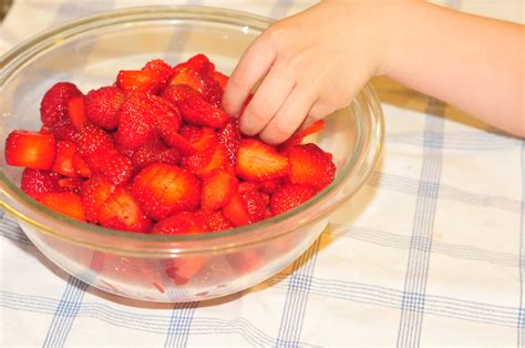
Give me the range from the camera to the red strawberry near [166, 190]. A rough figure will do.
647 millimetres
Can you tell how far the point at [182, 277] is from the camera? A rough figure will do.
632 millimetres
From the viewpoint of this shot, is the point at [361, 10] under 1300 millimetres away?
Yes
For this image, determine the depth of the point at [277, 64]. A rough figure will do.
675 millimetres
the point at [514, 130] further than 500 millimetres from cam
Yes
